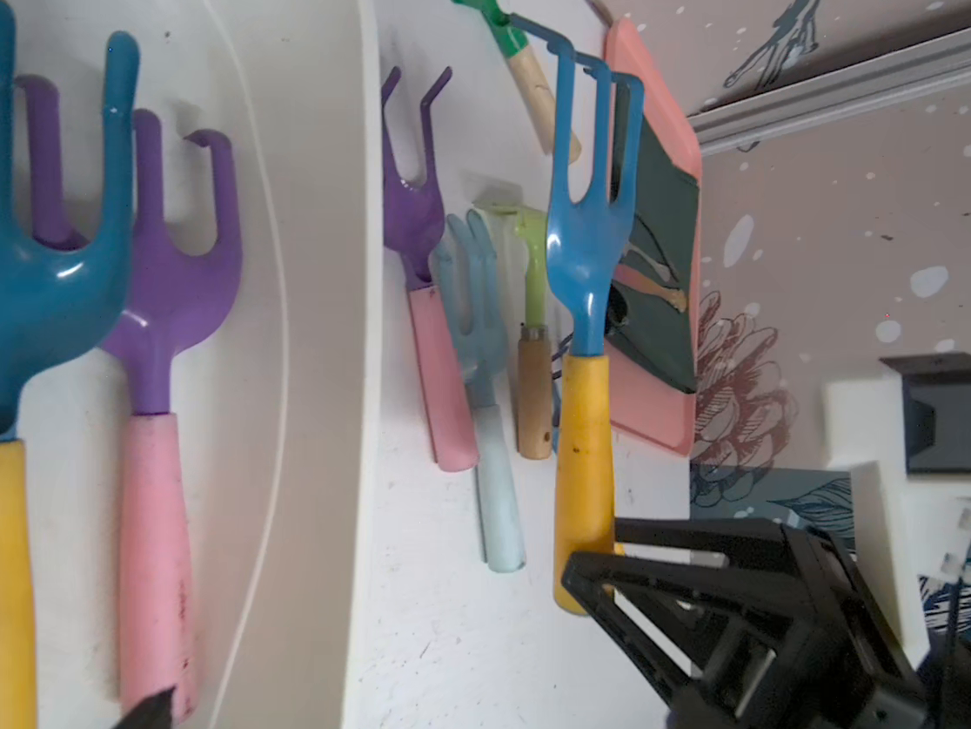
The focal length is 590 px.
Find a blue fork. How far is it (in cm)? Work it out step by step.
Position in the image: (478, 344)
Opposite edges: (457, 217), (519, 568)
Size in the image = √((519 - 457)² + (568 - 217)²) = 356 px
Physical size ≈ 21.4 cm
Distance = focal length × physical size / size in the image = 590 × 21.4 / 356 = 35.5 cm
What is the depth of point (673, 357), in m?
0.638
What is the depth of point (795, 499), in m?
0.714
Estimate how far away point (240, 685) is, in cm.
21.2
